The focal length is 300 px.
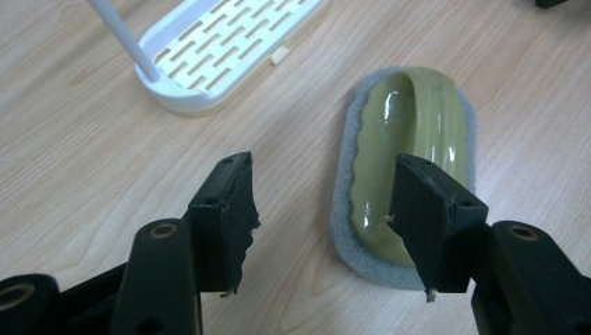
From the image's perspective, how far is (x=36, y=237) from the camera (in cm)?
18.8

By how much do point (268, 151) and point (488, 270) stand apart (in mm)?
152

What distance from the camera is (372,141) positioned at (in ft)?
0.569

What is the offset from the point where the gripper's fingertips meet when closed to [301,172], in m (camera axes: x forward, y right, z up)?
(0.084, -0.006, 0.005)

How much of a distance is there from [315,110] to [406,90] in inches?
2.49

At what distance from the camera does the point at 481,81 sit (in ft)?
0.707

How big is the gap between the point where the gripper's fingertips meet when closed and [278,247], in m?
0.083

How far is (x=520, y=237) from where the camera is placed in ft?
0.218

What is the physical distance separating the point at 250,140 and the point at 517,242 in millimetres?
165

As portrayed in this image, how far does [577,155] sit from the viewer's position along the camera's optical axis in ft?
0.650

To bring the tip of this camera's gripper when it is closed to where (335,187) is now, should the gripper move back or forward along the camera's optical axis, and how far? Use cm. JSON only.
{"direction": "forward", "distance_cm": 6.2}

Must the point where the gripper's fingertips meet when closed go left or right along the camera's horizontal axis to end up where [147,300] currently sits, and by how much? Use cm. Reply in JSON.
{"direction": "left", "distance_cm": 3.5}

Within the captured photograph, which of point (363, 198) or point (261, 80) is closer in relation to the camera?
point (363, 198)

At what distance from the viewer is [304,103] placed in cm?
21.3

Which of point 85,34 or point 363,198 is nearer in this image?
point 363,198

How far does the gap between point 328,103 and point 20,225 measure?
8.45 inches

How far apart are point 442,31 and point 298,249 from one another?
0.195m

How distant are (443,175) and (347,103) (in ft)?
0.435

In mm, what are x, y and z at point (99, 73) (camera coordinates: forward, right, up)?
(224, -146, 70)

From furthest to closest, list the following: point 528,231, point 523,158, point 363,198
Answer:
point 523,158, point 363,198, point 528,231

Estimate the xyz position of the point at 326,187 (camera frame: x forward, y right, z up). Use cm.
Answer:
(19.4, 2.0, -1.3)

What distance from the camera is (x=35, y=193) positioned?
0.645ft

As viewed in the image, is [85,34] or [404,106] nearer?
[404,106]

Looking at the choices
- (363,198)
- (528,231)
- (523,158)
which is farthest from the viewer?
(523,158)

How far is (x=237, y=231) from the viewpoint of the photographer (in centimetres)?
8.4

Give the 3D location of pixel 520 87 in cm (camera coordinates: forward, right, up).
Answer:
(21.4, 16.0, 5.7)

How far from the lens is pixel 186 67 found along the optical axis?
0.684ft
